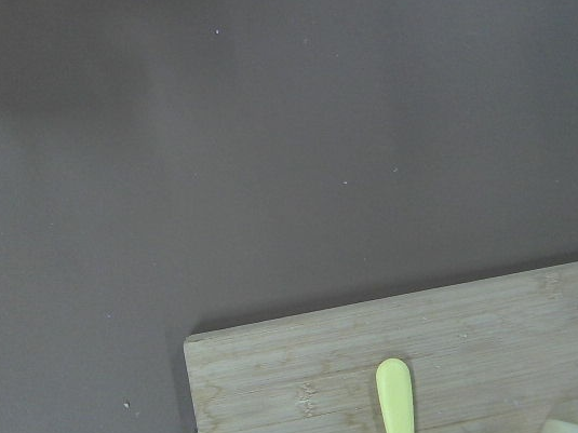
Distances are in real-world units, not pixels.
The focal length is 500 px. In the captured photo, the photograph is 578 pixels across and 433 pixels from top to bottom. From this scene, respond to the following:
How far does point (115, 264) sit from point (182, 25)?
0.541 ft

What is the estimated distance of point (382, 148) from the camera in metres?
0.342

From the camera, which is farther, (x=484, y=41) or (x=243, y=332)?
(x=484, y=41)

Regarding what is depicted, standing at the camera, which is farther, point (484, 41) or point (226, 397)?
point (484, 41)

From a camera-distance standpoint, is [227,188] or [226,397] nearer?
[226,397]

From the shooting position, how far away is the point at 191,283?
1.084ft

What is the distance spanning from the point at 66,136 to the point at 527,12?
1.073 feet

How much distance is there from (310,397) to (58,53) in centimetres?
27.7

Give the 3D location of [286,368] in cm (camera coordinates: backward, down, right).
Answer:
(-31.5, 9.6, -0.1)

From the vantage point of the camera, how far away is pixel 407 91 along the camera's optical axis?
1.130 ft

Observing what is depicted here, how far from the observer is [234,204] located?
1.097 ft

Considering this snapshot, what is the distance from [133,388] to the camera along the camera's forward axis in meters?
0.326

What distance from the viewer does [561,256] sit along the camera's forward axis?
34.7cm

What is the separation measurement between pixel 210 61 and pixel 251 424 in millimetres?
237

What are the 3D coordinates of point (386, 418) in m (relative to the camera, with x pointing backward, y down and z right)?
(-0.314, 0.126, 0.061)

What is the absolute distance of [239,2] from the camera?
33.9 centimetres

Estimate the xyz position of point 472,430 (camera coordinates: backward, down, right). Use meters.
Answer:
(-0.322, 0.138, 0.118)

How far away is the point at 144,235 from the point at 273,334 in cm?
10.6

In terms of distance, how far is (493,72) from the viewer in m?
0.349

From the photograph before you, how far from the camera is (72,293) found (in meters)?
0.326

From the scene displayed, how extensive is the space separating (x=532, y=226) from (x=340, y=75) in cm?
16.8
